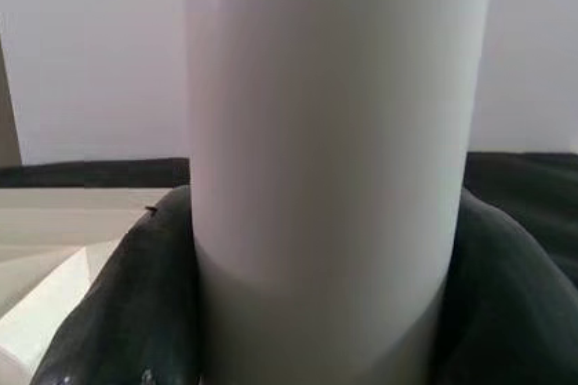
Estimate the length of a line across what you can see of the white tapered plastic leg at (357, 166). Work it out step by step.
True span ≈ 3.2 cm
Endpoints: (192, 166), (462, 166)
Span in pixels = 462 - 192 = 270 px
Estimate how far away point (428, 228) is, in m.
0.063
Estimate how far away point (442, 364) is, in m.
0.068
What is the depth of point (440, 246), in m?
0.066
